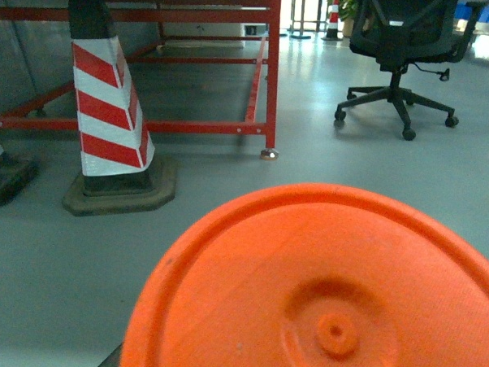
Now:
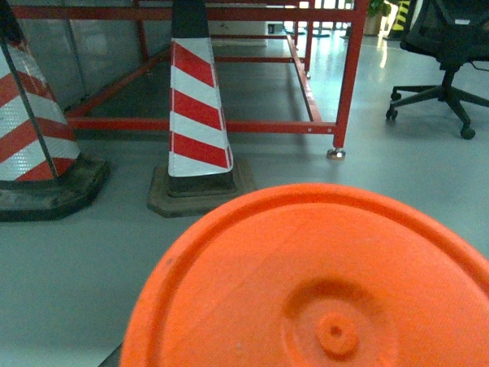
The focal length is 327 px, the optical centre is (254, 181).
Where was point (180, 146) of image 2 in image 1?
[90, 146]
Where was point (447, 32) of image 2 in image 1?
[383, 34]
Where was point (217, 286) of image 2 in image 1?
moved
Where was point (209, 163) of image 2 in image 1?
[121, 162]
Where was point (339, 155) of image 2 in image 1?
[272, 155]
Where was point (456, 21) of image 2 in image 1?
[390, 22]
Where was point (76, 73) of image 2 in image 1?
[24, 74]
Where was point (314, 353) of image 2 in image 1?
on the gripper
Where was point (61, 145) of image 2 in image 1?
out of view
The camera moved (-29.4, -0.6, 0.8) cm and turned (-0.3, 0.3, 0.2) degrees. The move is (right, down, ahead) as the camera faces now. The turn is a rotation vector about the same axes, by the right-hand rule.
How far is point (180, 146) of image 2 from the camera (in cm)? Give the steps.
In image 1: (90, 146)
Lens distortion: small
Corrected for the turn = (90, 146) rotated by (0.3, -0.3, -0.2) degrees = (88, 145)
Disparity in x = 88 − 180 = -92 px
Pixels from centre = 88 − 254 = -166 px
Depth = (focal length × move right − pixels from centre × move ahead) / disparity = (327 × (-29.4) − (-166) × 0.8) / (-92) = (-9613.8 − (-132.8)) / (-92) = -9481 / (-92) = 103.1 cm
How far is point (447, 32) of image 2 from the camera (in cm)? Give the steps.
In image 1: (383, 34)
Lens distortion: small
Corrected for the turn = (383, 34) rotated by (0.3, -0.3, -0.2) degrees = (381, 32)
Disparity in x = 381 − 447 = -66 px
Pixels from centre = 381 − 254 = 127 px
Depth = (focal length × move right − pixels from centre × move ahead) / disparity = (327 × (-29.4) − 127 × 0.8) / (-66) = (-9613.8 − 101.6) / (-66) = -9715.4 / (-66) = 147.2 cm
